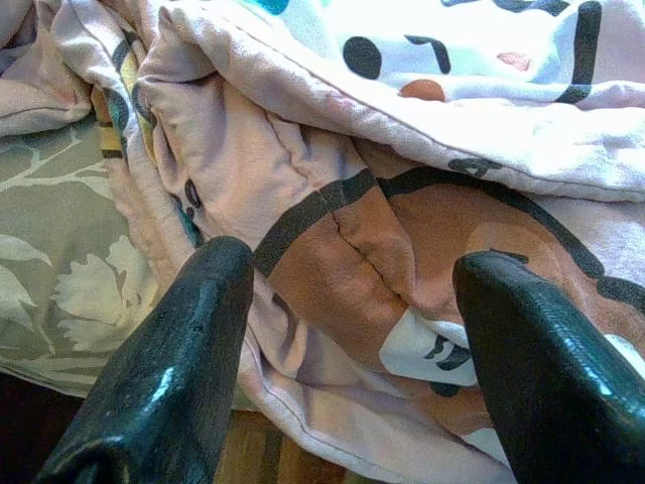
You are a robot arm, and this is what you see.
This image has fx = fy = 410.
depth reading for point (522,307) - 7.1 centimetres.
distance between point (279,36) and point (58,61) - 11.0 centimetres.
camera proximity point (502,65) vs point (279,36) - Point (279,36).
